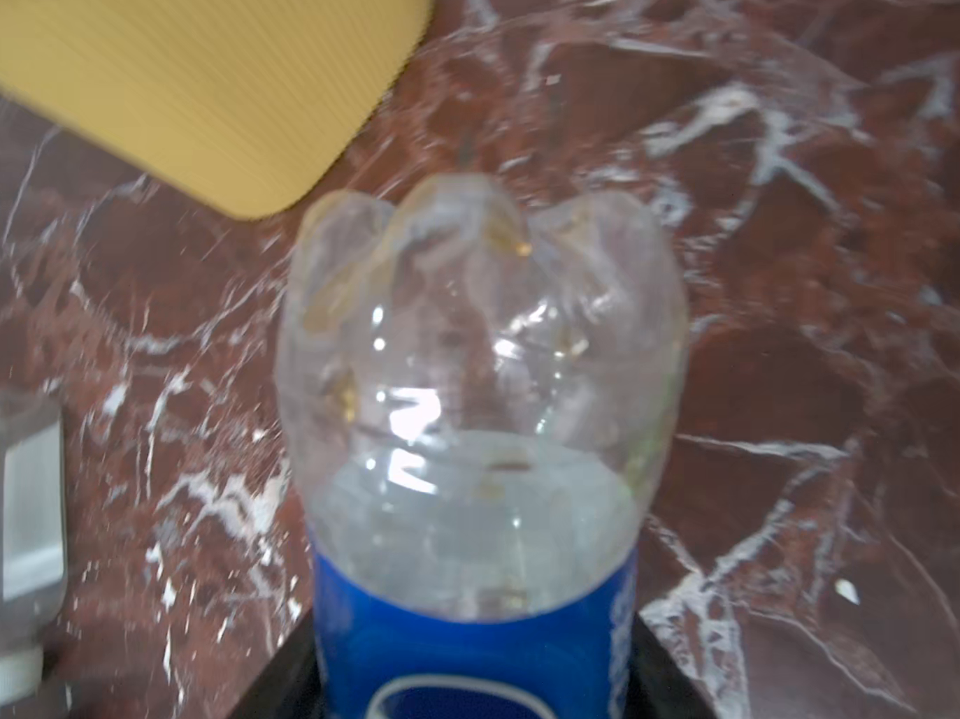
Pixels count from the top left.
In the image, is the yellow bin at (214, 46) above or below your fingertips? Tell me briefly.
In the image, the yellow bin at (214, 46) is above the fingertips.
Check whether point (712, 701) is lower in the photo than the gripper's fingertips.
Yes.
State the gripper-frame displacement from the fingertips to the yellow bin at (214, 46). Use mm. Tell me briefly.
105 mm to the left, 105 mm up and 177 mm forward to get there.
